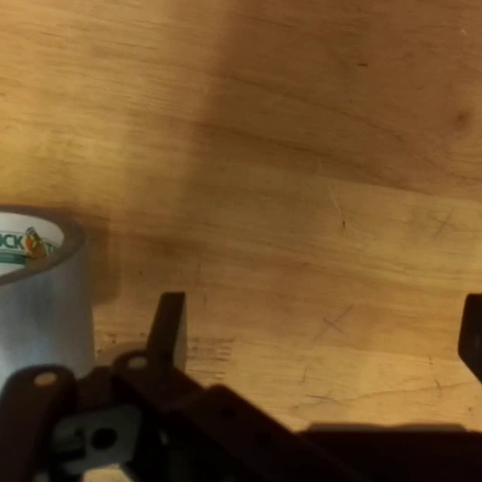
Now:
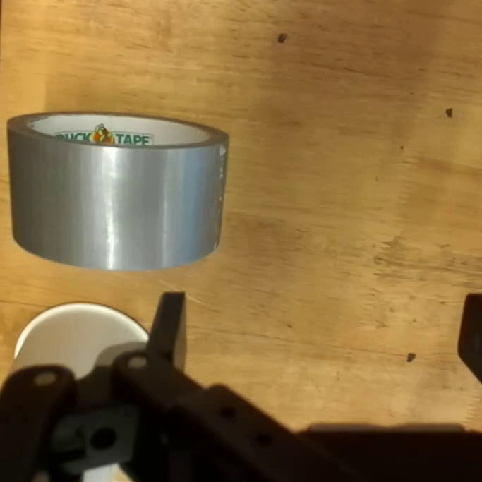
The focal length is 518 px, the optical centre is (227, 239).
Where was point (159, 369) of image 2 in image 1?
on the gripper
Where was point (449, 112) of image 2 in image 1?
out of view
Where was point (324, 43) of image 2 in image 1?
out of view
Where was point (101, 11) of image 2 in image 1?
out of view
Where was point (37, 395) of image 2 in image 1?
on the gripper
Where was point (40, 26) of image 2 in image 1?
out of view
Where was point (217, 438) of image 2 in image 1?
on the gripper
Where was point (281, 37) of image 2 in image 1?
out of view
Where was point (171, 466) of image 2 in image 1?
on the gripper
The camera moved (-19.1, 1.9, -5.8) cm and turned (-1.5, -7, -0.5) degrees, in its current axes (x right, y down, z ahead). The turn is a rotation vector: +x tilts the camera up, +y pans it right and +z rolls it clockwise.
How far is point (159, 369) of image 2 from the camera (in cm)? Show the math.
In image 1: it moves with the camera, so can't triangulate
Estimated depth ≈ 11.3 cm
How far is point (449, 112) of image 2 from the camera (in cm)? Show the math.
In image 1: out of view, so can't triangulate
Estimated depth ≈ 26.0 cm
